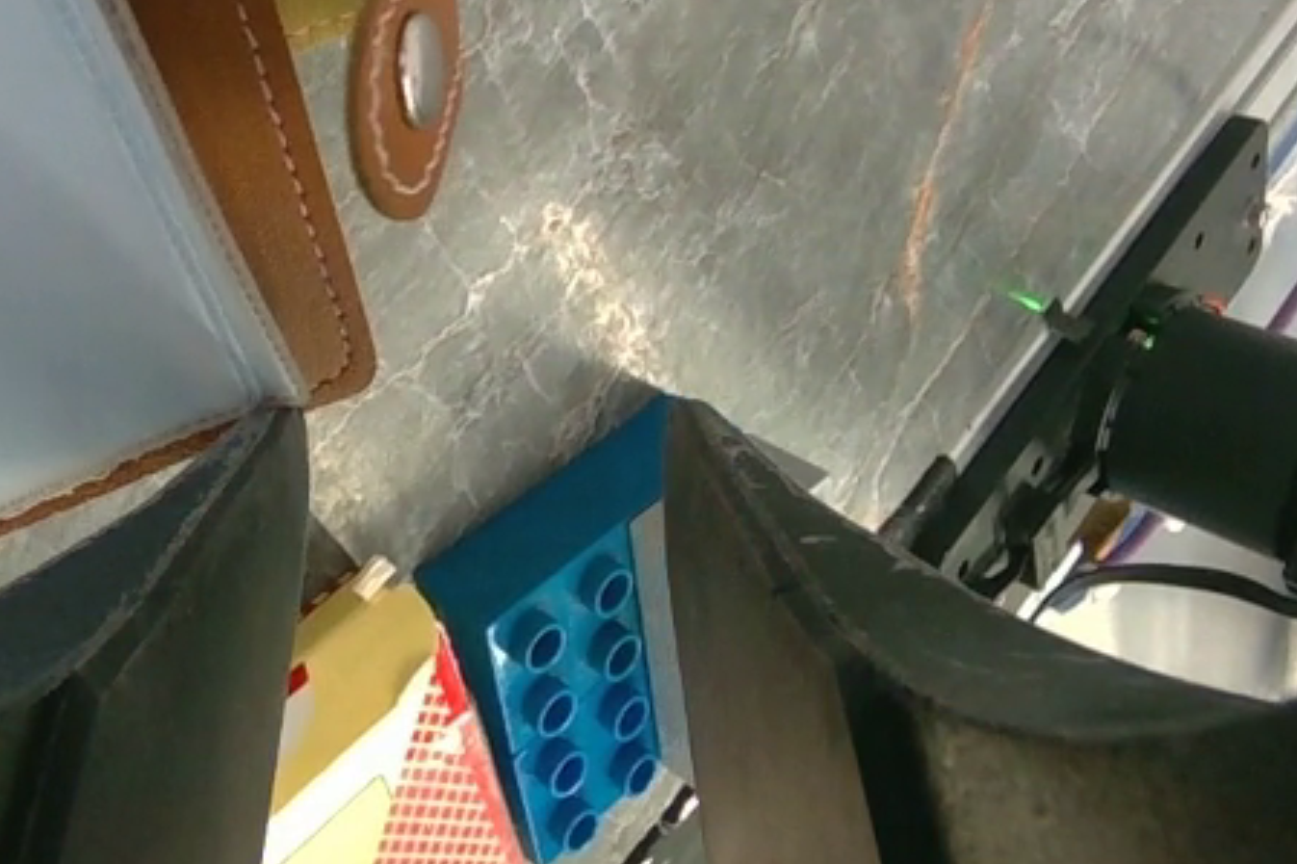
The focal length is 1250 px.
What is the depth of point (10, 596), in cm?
9.0
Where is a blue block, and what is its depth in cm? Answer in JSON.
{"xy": [532, 588], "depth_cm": 20.4}
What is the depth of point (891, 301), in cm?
29.3
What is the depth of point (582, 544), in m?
0.21
